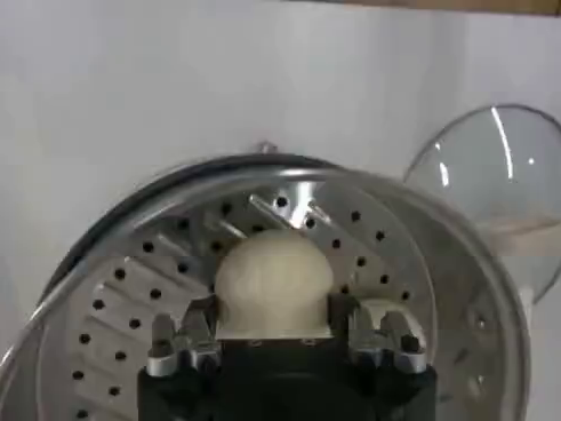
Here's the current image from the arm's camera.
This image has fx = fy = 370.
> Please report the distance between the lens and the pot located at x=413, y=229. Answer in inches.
About 10.4 inches.
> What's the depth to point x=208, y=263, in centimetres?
About 22.9 centimetres.
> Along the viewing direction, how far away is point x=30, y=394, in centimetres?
About 19.9 centimetres.
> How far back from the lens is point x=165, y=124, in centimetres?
About 34.5 centimetres.
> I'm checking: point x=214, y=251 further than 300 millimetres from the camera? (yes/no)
No.
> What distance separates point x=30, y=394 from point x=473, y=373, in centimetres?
About 28.1 centimetres.
